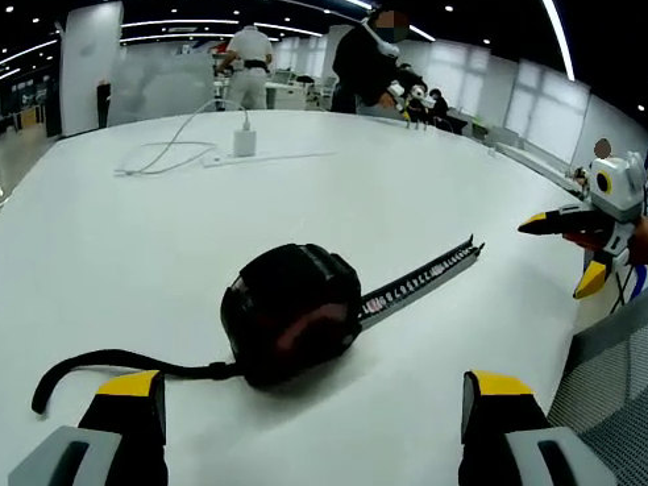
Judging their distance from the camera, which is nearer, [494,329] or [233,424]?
[233,424]

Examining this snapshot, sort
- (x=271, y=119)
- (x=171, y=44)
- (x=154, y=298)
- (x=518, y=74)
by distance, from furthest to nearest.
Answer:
1. (x=171, y=44)
2. (x=518, y=74)
3. (x=271, y=119)
4. (x=154, y=298)

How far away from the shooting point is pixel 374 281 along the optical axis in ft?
0.897

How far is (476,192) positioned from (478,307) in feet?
1.431

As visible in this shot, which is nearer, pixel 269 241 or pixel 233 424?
pixel 233 424

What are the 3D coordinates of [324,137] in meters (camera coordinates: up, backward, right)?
(0.295, -0.745, 0.002)

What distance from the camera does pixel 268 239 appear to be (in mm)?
305

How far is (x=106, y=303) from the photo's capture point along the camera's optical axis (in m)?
0.186

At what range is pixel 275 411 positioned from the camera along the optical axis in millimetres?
151

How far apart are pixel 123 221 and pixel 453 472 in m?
0.417

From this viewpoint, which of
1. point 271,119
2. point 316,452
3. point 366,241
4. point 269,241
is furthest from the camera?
point 271,119

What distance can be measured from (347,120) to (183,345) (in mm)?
1104

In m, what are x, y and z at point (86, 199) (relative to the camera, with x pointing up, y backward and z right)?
(0.070, -0.315, -0.371)

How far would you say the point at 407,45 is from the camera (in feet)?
16.727

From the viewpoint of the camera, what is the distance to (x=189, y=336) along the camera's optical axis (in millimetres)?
185

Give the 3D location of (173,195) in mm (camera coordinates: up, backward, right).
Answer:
(69, -355, -216)

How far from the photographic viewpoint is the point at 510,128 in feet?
13.212

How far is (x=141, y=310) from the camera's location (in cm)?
19.2

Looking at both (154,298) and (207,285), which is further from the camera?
(207,285)

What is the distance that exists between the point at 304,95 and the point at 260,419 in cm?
341.1

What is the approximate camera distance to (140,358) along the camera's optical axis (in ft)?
0.464

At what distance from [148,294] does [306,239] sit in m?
0.179

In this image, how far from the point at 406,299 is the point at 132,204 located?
1.206 feet
